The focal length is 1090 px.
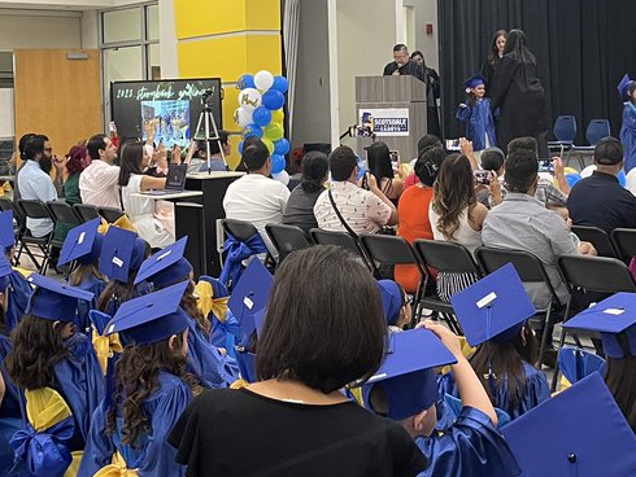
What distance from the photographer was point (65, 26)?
15.5 metres

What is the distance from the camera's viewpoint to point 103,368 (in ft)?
12.6

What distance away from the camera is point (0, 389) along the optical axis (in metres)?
2.55

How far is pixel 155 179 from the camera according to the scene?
8244 millimetres

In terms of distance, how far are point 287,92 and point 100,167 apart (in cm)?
544

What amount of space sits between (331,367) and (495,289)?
1003 millimetres

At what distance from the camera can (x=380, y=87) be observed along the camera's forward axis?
1257 centimetres

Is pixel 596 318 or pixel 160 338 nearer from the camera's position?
pixel 596 318

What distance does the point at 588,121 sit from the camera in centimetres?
1662

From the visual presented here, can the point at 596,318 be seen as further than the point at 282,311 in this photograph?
Yes

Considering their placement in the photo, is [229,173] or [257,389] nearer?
[257,389]

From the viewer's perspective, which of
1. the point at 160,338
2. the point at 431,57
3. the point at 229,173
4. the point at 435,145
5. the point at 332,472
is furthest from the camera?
the point at 431,57

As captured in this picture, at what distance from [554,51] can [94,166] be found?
9.47 metres

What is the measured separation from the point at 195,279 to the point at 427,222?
8.64ft

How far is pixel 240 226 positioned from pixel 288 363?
4.82 metres

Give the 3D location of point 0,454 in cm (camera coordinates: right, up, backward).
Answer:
(-69, -46, -242)

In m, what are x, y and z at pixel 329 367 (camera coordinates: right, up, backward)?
(0.02, -0.20, -1.77)

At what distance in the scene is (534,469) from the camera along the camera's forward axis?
1.82 m

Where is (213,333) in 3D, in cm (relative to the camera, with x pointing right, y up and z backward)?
(-44, -39, -461)

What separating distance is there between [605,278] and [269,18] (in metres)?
8.43

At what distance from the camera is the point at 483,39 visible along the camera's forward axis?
14.5 meters

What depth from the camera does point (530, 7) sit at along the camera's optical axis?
50.8 feet

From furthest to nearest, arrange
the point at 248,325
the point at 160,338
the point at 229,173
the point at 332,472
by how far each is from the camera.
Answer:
the point at 229,173, the point at 248,325, the point at 160,338, the point at 332,472
